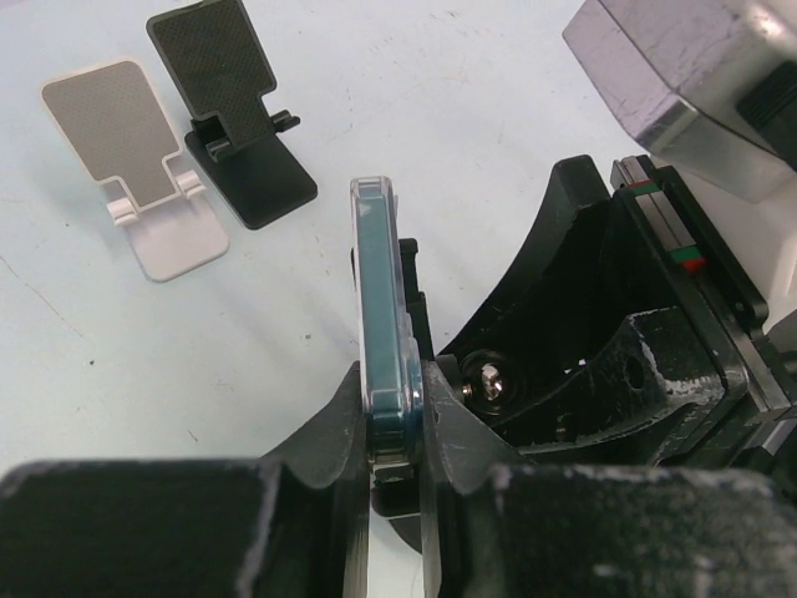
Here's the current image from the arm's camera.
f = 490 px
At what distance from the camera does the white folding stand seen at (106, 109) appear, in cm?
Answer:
Close to 30.9 cm.
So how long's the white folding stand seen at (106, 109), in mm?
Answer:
Best guess, 144 mm.
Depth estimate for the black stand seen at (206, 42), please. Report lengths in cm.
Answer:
Close to 33.0 cm.
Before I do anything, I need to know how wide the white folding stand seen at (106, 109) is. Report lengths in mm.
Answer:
58 mm, roughly.
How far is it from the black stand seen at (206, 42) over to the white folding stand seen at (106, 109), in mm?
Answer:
I'd say 80 mm.
